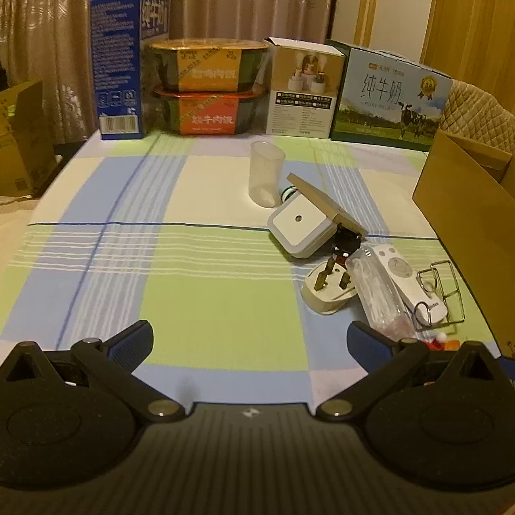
Q: If a text caption were centered exactly between the white remote and the translucent cup, on which side of the caption would the white remote be: right or left?
Options: left | right
A: right
Q: Which is horizontally closer to the image's left edge, the translucent cup or the white remote?
Options: the translucent cup | the white remote
A: the translucent cup
Q: If you index the photo as a matrix with rows counted from the top, does the white remote sit in an earlier row than the translucent cup?
Options: yes | no
A: no
